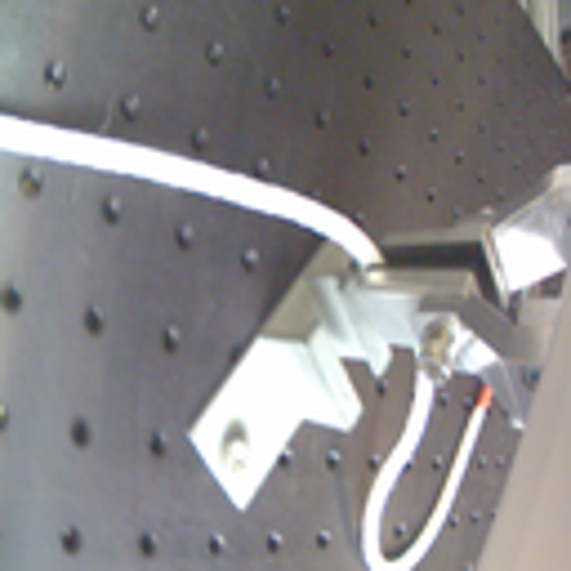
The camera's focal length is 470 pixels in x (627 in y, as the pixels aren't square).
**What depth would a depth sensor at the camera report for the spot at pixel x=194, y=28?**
Close to 14.7 cm.

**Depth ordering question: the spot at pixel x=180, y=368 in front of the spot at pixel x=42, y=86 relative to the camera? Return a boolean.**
False

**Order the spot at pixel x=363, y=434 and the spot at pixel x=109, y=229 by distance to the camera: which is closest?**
The spot at pixel x=109, y=229, it seems.

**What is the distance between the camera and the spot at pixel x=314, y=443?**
The spot at pixel x=314, y=443 sits about 17.5 cm away.

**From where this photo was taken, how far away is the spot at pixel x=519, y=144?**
29.5 cm from the camera.

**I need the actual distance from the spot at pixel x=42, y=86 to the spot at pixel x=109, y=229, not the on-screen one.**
That's roughly 3.7 cm.

